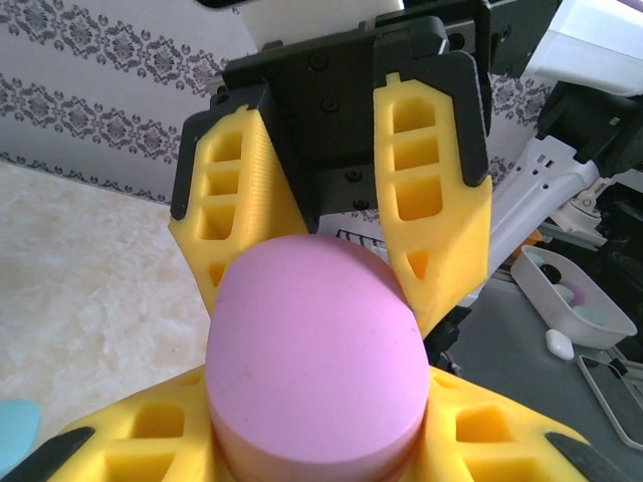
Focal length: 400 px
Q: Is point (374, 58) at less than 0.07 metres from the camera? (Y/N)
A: N.
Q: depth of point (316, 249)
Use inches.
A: 3.6 inches.
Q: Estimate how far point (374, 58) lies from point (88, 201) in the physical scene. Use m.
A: 0.607 metres.
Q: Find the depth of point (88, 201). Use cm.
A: 59.7 centimetres.
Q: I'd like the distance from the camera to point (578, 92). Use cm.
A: 37.6 centimetres.
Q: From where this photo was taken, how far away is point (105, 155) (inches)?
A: 26.8 inches.
